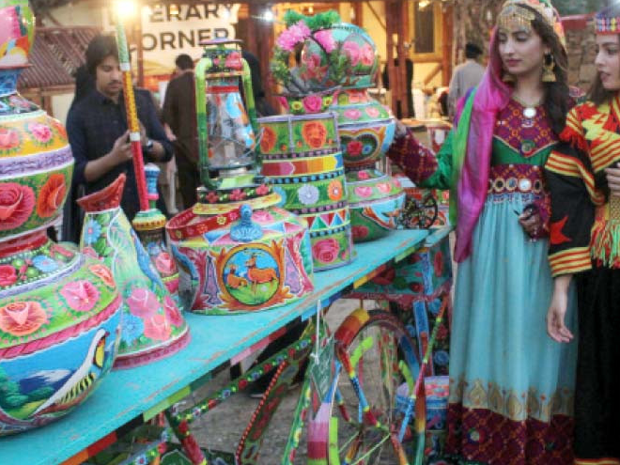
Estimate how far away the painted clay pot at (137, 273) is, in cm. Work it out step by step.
Edge pixels: (88, 195), (156, 360)
Actual span ≈ 35.4 cm
Span in pixels = √((156 − 88)² + (360 − 195)²) = 178 px
Focal length ≈ 720 px
Depth = focal length × actual span / span in pixels = 720 × 35.4 / 178 = 143.2 cm
